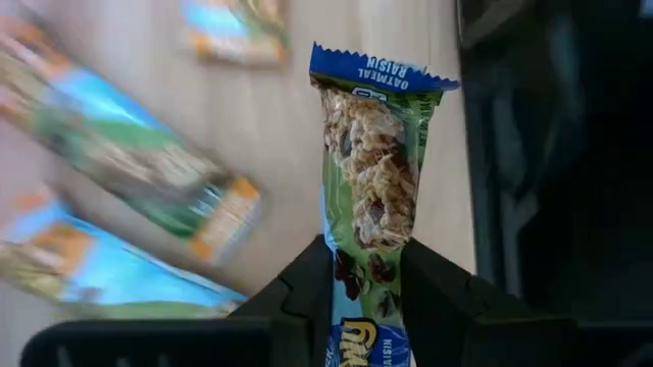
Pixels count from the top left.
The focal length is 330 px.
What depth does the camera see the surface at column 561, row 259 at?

Approximately 13.8 centimetres.

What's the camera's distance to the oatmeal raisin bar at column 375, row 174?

Approximately 8.6 centimetres.

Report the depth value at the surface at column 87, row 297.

Approximately 11.7 centimetres.

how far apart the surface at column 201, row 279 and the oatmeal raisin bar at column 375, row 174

Approximately 8.2 centimetres.

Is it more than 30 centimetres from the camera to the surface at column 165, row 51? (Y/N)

N.

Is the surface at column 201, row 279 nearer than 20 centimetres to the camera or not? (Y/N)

Y.

